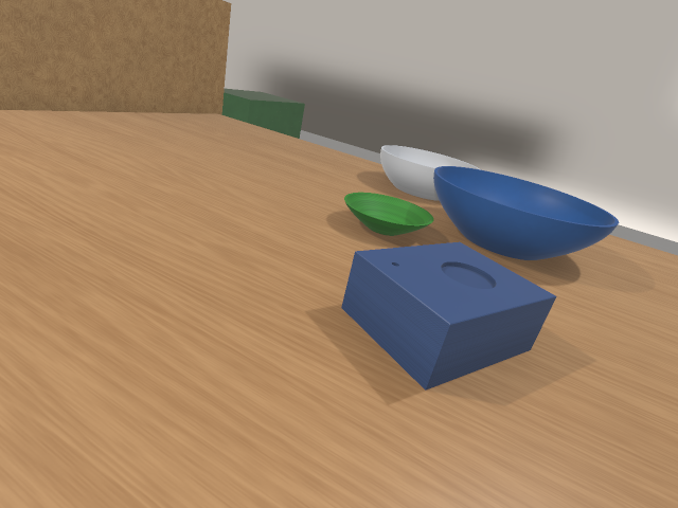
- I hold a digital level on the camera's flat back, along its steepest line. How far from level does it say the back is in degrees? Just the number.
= 66
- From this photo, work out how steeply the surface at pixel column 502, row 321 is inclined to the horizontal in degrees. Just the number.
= 90
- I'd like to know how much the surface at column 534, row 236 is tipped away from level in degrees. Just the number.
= 57
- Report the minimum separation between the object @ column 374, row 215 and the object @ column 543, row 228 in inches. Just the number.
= 0.9
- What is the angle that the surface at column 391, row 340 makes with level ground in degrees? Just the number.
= 90
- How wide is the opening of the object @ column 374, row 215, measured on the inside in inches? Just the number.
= 4.1
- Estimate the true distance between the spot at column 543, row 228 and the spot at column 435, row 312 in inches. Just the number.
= 10.0
